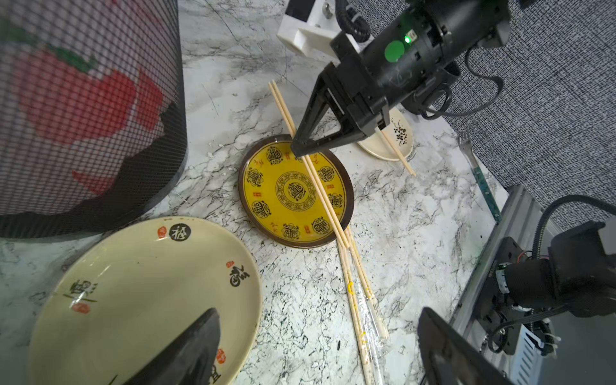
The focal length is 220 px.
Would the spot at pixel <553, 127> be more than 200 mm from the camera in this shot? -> Yes
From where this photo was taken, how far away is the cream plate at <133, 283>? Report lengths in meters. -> 0.180
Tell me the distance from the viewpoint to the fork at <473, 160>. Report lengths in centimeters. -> 48.3
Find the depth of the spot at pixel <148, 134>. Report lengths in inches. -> 6.3
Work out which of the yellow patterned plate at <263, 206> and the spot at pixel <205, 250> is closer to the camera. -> spot at pixel <205, 250>
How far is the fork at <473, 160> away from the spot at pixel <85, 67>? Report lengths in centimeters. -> 59.9
